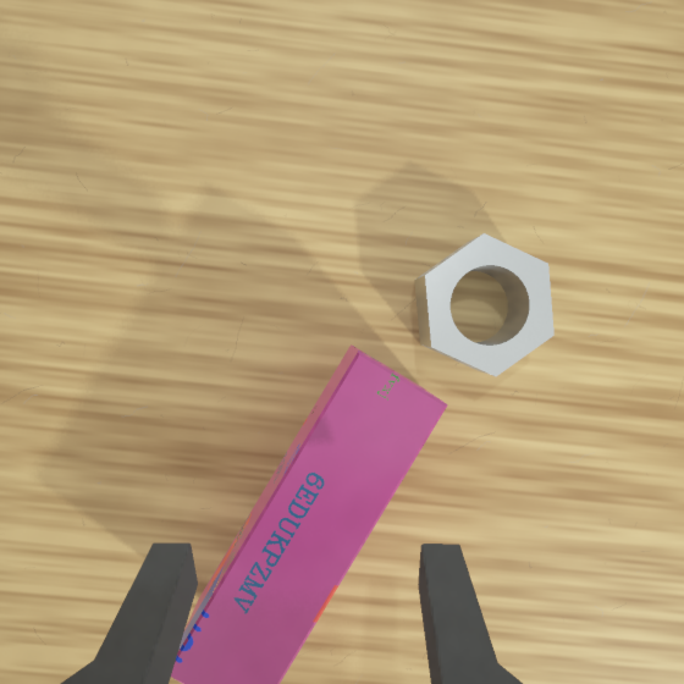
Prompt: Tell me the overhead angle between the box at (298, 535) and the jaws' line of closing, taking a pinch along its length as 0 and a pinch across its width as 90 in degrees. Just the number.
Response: 59

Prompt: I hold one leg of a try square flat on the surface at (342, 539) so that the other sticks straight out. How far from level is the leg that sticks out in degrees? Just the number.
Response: 90

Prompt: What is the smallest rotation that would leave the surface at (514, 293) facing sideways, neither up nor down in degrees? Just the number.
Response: 0

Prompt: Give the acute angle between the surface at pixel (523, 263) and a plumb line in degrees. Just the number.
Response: 90

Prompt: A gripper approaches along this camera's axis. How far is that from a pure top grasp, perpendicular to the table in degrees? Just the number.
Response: 3

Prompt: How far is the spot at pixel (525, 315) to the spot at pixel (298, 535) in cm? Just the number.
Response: 10

